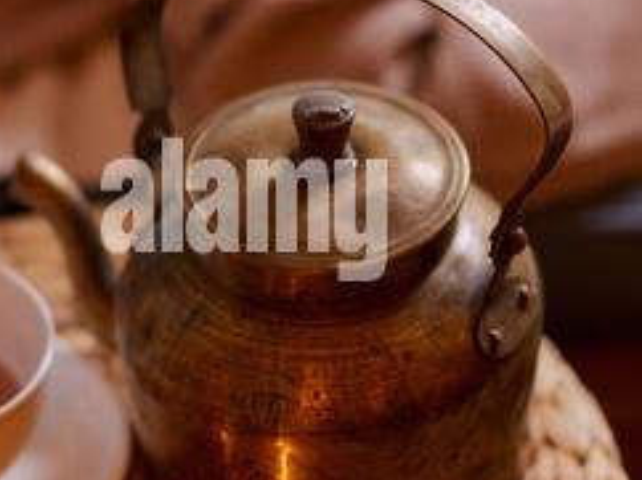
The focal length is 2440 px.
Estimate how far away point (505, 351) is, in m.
0.78
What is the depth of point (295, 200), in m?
0.77
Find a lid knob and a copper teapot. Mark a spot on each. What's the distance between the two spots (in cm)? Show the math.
Lid knob: at (324, 125), depth ≈ 76.3 cm
Copper teapot: at (314, 348), depth ≈ 77.1 cm
Difference in the image plane ≈ 7.0 cm
Depth difference = 77.1 − 76.3 = 0.8 cm
Straight-line distance = √(difference in the image plane² + depth difference²) = √(7.0² + 0.8²) = 7.0 cm
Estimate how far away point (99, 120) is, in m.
1.14
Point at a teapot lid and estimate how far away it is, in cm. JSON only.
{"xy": [346, 165], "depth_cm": 77.6}
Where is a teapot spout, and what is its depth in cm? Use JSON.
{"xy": [72, 237], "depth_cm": 87.5}
